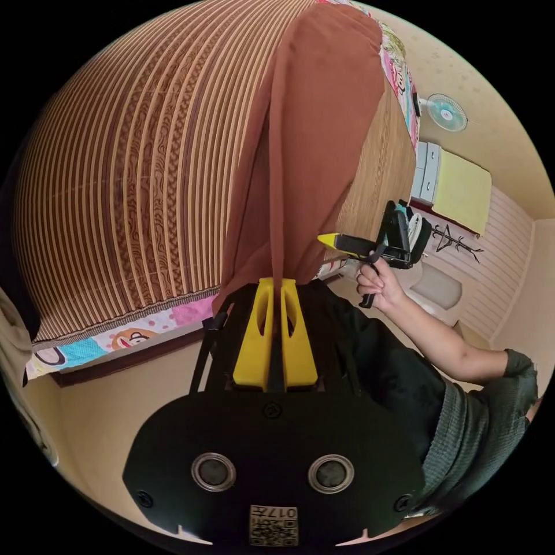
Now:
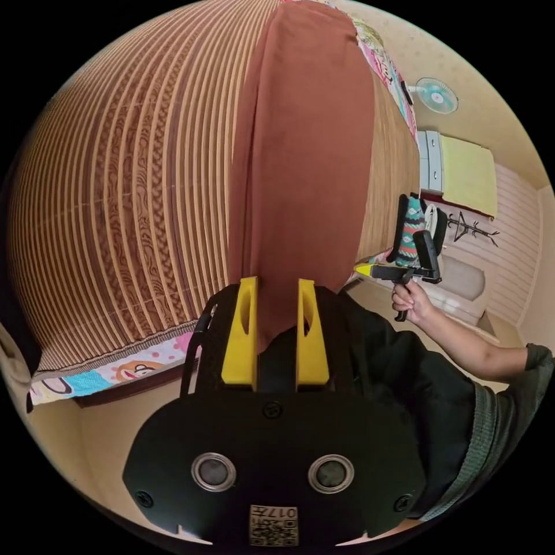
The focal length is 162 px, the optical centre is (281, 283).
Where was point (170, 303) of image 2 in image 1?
[171, 277]
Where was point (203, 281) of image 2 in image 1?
[202, 261]
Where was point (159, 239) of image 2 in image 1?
[169, 219]
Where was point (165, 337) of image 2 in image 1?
[162, 307]
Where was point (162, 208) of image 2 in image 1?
[175, 193]
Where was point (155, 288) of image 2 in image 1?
[160, 262]
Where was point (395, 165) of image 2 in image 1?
[388, 173]
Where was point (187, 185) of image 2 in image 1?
[198, 175]
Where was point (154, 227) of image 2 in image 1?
[166, 209]
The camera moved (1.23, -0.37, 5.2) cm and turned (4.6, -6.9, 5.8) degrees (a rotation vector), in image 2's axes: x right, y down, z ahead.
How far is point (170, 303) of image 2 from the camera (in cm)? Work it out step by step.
In image 1: (171, 277)
Lens distortion: too large to triangulate
Depth by eye ≈ 21.9 cm
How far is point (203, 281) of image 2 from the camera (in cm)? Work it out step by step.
In image 1: (202, 261)
Lens distortion: too large to triangulate
Depth by eye ≈ 24.8 cm
